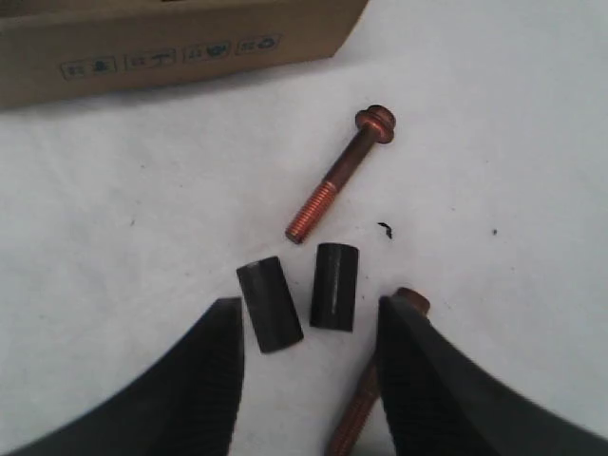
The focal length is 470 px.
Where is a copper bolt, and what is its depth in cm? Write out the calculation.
Location: (343, 176)
Opposite edges: (288, 226), (388, 110)
Size in the image = sqrt((388 - 288)^2 + (226 - 110)^2) = 153 px
Actual size ≈ 7.2 cm
Depth = focal length * actual size / size in the image = 470 * 7.2 / 153 = 22.1 cm
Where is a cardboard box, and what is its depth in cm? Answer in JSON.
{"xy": [172, 42], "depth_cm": 17.3}
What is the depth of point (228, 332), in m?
0.10
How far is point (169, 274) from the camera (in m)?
0.18
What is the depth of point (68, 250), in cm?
17.7
